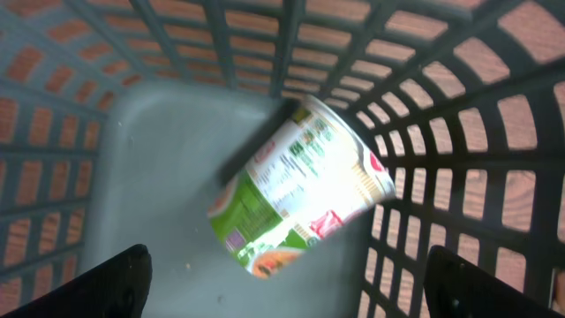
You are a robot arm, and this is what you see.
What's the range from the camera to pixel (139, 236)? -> 24.7 centimetres.
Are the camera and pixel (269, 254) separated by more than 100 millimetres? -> Yep.
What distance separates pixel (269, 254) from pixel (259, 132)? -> 10.9 centimetres.
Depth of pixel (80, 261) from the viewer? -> 22.1 centimetres.
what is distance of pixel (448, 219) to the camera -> 15.8 centimetres.
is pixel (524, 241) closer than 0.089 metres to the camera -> Nope.
